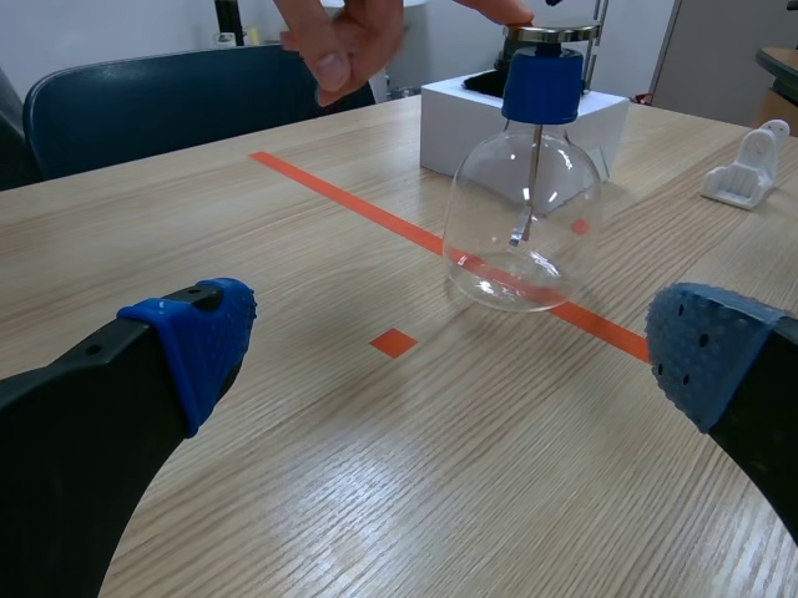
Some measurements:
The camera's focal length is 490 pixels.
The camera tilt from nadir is 55 deg.
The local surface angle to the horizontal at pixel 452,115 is 85 deg.
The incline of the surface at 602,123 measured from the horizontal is 90 deg.
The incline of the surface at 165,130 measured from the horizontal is 61 deg.
